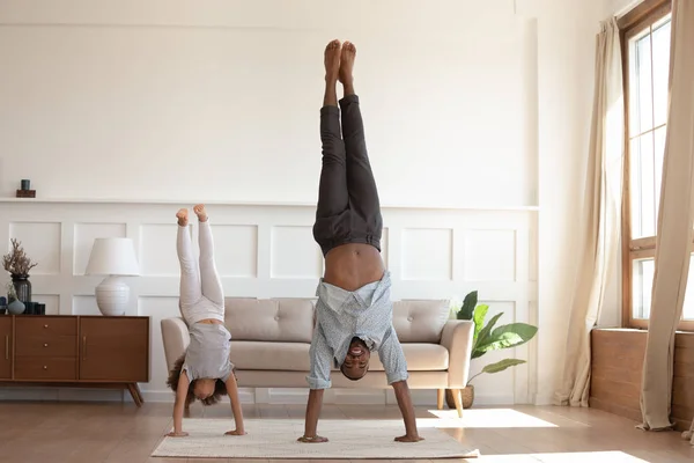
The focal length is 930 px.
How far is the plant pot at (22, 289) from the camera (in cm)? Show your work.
Opposite edges: (19, 274), (26, 302)
Actual size ≈ 21.9 cm
Size in pixels = sqrt((26 - 19)^2 + (302 - 274)^2) = 29 px
Distance from the camera = focal length * actual size / size in pixels = 930 * 21.9 / 29 = 702.3 cm
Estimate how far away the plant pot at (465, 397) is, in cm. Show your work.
Opposite edges: (445, 396), (474, 396)
Actual size ≈ 22.0 cm
Size in pixels = 474 - 445 = 29 px
Distance from the camera = focal length * actual size / size in pixels = 930 * 22.0 / 29 = 705.5 cm
